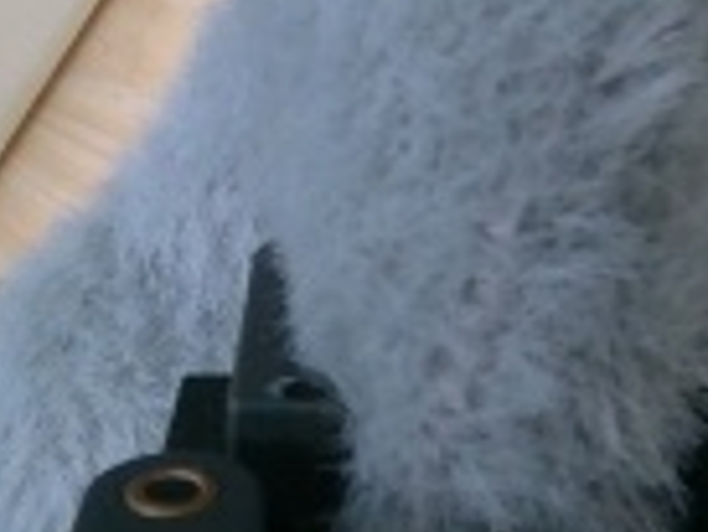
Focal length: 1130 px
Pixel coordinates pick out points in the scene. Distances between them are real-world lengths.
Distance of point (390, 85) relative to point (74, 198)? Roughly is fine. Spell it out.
Eighteen centimetres.
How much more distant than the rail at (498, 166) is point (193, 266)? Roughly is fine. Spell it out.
Not in the image.
